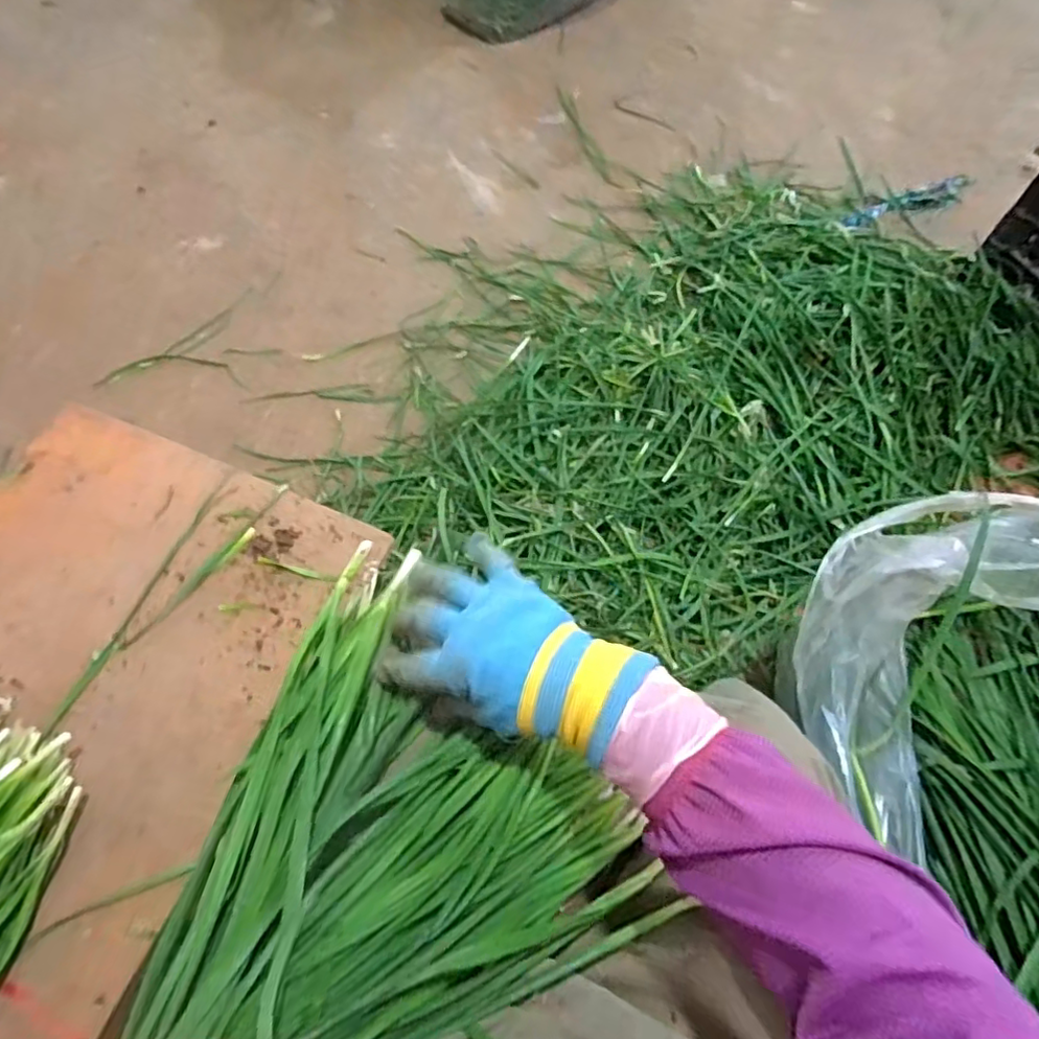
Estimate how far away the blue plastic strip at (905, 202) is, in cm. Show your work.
Endpoints: (840, 222), (969, 184)
Physical span ≈ 28.2 cm
Apparent span = √((969 - 840)² + (222 - 184)²) = 134 px
Focal length ≈ 610 px
Depth = focal length · physical span / apparent span = 610 · 28.2 / 134 = 128.4 cm
